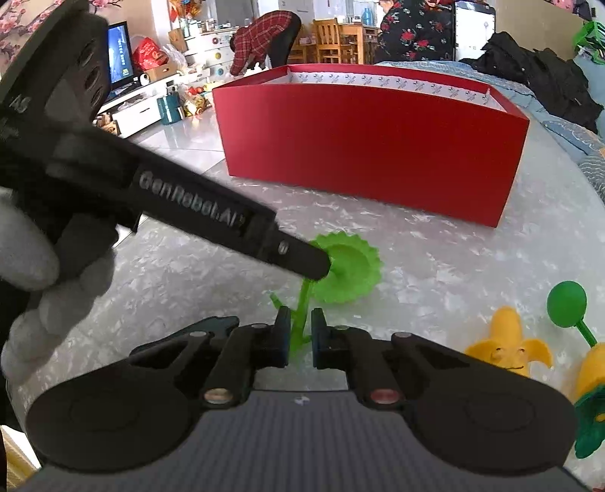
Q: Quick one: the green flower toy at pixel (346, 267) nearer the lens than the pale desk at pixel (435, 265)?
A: yes
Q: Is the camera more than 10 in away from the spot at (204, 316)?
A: no
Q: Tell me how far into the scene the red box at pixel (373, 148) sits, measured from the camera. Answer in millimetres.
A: about 230 mm
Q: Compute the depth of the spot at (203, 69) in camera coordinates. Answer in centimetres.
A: about 231.5 cm
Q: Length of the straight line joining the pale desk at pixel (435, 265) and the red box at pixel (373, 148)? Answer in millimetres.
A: about 112 mm
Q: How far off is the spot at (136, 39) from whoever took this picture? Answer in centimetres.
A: about 175.1 cm
